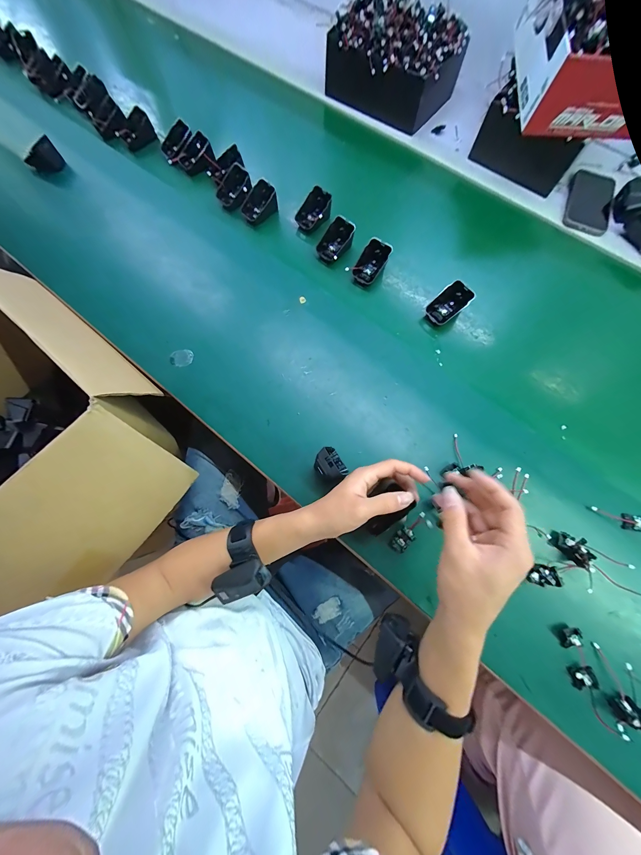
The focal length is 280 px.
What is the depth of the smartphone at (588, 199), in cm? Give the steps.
Edge pixels: (594, 172), (583, 233)
Real size across the line of sight: about 12.0 cm
Size in pixels = sqrt((594 - 583)^2 + (233 - 172)^2) = 62 px
Depth = focal length * real size / size in pixels = 280 * 12.0 / 62 = 54.2 cm
